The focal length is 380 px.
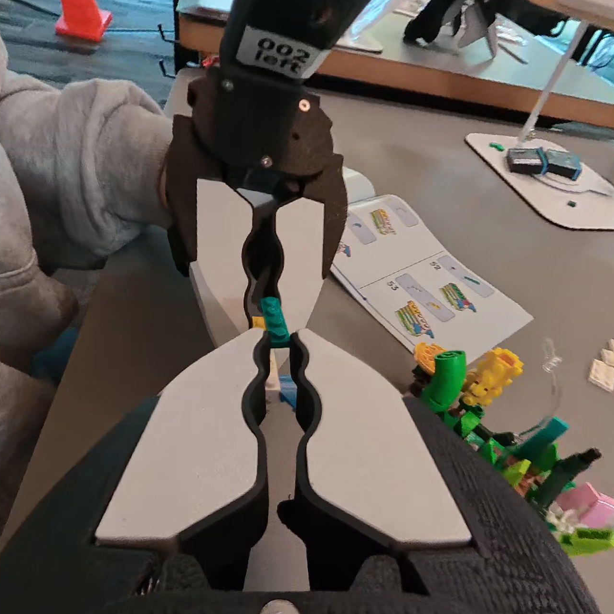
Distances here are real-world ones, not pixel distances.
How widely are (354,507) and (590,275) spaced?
42.9cm

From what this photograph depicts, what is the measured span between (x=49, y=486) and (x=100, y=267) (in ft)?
0.610

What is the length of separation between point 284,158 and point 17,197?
0.519ft

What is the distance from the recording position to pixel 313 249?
0.197 metres

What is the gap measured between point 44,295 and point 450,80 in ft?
2.087

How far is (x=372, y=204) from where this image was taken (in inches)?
15.11

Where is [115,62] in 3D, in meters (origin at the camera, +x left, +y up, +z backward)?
(1.241, 1.532, -2.626)

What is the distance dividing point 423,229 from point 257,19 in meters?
0.252

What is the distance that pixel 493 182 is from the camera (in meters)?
0.510

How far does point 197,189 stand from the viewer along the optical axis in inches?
7.24

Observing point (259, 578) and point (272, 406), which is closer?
point (259, 578)

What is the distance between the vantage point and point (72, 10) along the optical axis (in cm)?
272.1

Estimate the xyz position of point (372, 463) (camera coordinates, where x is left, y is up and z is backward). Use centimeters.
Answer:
(-1.3, -3.2, -7.5)

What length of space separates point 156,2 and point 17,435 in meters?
4.559

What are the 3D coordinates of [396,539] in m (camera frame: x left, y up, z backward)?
(-0.015, -0.039, -0.060)

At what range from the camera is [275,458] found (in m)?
0.198

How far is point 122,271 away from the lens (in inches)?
10.80

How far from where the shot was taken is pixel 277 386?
18.1 centimetres

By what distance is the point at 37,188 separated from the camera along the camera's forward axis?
10.32 inches
